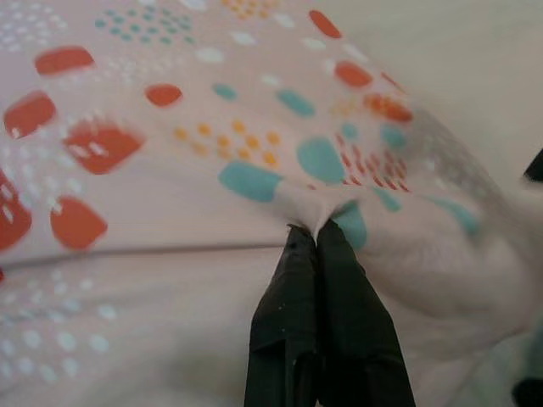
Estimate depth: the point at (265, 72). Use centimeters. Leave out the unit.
17.5
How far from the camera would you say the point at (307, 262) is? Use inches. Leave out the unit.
3.1
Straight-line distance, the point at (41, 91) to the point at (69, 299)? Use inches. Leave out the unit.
3.6
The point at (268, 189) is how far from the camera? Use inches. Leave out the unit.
4.7
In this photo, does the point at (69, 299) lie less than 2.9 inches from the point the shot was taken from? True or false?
False
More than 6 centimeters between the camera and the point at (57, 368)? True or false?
True
